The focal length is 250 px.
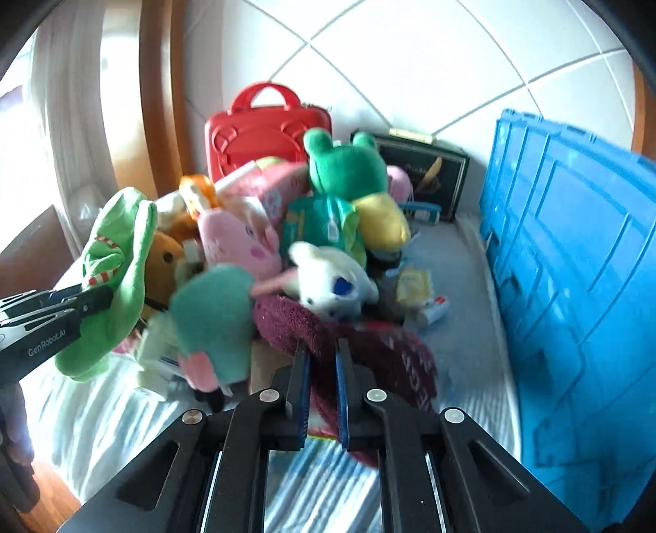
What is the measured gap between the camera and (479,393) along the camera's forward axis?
0.236 m

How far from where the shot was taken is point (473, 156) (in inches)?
20.38

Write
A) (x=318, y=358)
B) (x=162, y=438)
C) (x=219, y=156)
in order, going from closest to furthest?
(x=162, y=438), (x=318, y=358), (x=219, y=156)

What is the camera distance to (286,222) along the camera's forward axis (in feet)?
0.965

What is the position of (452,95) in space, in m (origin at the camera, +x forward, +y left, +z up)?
(0.437, -0.307, 0.440)

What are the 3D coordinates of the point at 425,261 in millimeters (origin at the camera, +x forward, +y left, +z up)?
(418, -175, 29)

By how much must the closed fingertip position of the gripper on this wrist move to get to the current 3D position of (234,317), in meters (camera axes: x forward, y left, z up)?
(0.048, 0.067, 0.008)

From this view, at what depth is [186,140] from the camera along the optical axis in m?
0.667

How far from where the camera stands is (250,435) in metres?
0.058

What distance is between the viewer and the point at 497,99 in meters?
0.394

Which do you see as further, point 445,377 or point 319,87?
point 319,87

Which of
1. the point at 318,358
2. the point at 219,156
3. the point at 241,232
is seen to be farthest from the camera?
the point at 219,156

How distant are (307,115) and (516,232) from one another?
1.376ft

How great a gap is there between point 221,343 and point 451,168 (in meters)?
0.533

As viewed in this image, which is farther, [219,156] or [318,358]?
[219,156]

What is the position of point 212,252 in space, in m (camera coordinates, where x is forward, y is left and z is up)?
(0.227, 0.107, 0.025)

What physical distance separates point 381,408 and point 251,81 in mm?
782

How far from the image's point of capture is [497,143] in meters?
0.282

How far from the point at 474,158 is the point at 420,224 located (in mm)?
263

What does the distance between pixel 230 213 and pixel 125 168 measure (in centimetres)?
81.7

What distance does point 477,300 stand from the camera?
348 mm

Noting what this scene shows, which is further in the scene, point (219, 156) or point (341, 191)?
point (219, 156)

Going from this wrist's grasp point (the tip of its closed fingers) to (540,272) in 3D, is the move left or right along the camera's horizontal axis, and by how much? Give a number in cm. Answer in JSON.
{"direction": "right", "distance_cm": 20.8}

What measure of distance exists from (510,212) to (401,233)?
0.497 ft

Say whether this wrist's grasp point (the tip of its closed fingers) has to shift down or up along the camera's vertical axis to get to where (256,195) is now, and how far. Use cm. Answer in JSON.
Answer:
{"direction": "up", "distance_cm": 13.0}

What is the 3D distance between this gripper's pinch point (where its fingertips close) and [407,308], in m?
0.197

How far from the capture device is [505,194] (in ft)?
0.875
